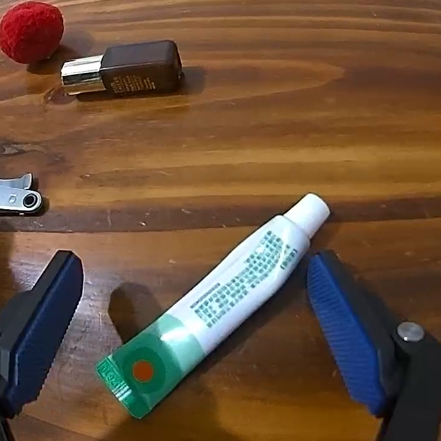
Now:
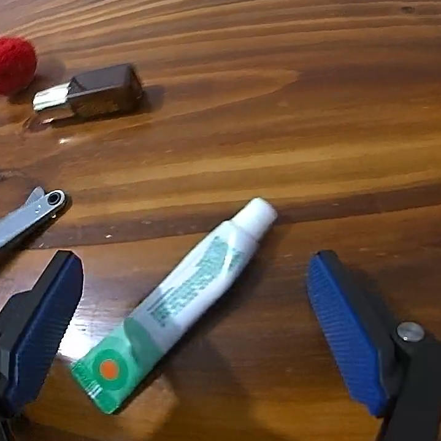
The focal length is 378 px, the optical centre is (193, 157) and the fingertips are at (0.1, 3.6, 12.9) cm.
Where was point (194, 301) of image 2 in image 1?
[244, 300]
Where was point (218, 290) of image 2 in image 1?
[269, 289]
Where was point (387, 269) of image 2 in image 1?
[428, 275]
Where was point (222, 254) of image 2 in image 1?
[275, 251]
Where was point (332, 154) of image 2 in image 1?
[379, 156]
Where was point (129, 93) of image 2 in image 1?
[169, 71]
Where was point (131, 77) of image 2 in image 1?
[173, 55]
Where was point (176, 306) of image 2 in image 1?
[225, 304]
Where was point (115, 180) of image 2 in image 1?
[151, 162]
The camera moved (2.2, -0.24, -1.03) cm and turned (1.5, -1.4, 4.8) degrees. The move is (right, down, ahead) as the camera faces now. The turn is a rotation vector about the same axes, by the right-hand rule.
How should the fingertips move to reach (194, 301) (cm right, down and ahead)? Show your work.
Same point in image 1: (244, 300)
Lens distortion: small
With the camera's turn undone = (244, 300) rotated by (-1.5, 1.4, -4.8) degrees = (266, 307)
Shift in x = 266 − 194 = 72 px
Pixels from centre = 266 − 193 = 73 px
Depth = (focal length × move right − pixels from centre × move ahead) / shift = (378 × 2.2 − 73 × (-1.03)) / 72 = (831.6 − (-75.19)) / 72 = 906.79 / 72 = 12.6 cm
Right of the camera ≈ 0.0 cm
Down from the camera ≈ 5.0 cm
From the fingertips = (right, down, depth) − fingertips = (0.0, 5.0, 12.6) − (0.1, 3.6, 12.9) = (-0.1, 1.4, -0.3) cm
Would closing now pinch that exact spot? maybe
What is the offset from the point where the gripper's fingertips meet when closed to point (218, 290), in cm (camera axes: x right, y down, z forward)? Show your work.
Same point in image 1: (269, 289)
Lens distortion: small
With the camera's turn undone = (269, 289) rotated by (-1.5, 1.4, -4.8) degrees = (291, 294)
Shift in x = 291 − 218 = 73 px
Pixels from centre = 291 − 193 = 98 px
Depth = (focal length × move right − pixels from centre × move ahead) / shift = (378 × 2.2 − 98 × (-1.03)) / 73 = (831.6 − (-100.94)) / 73 = 932.54 / 73 = 12.8 cm
Right of the camera ≈ 0.9 cm
Down from the camera ≈ 4.7 cm
From the fingertips = (right, down, depth) − fingertips = (0.9, 4.7, 12.8) − (0.1, 3.6, 12.9) = (0.8, 1.1, -0.1) cm
Would closing now pinch that exact spot? yes
